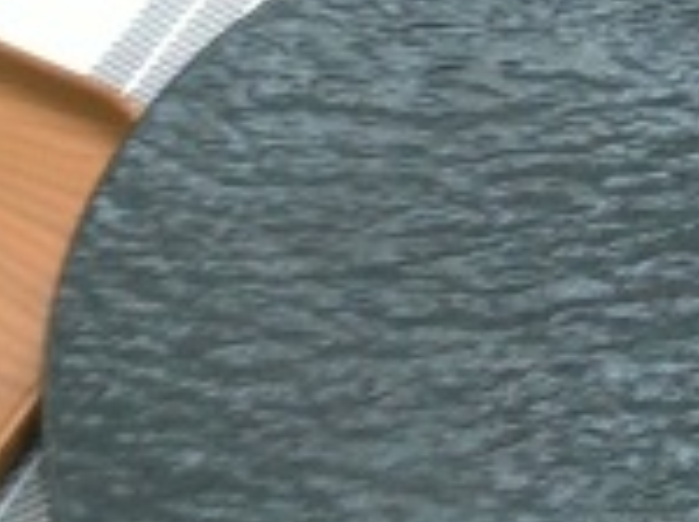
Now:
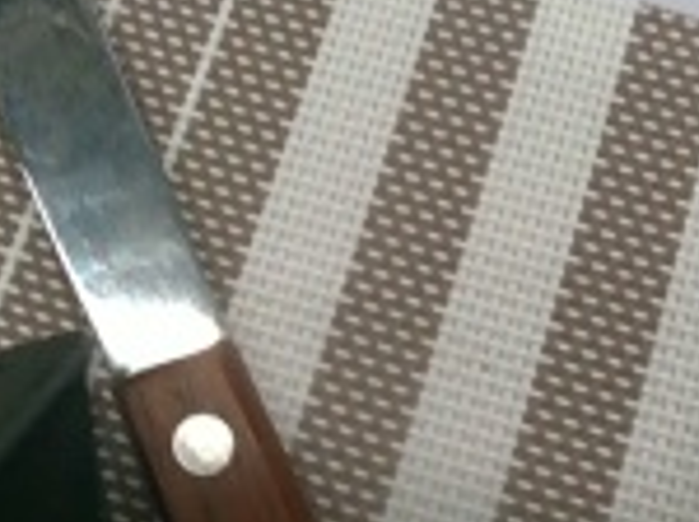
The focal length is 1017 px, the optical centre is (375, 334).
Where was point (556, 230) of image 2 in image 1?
out of view
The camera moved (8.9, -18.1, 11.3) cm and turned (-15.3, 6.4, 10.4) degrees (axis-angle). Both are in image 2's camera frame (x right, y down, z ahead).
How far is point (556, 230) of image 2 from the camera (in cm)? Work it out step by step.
In image 1: out of view, so can't triangulate
Depth ~ 11.2 cm
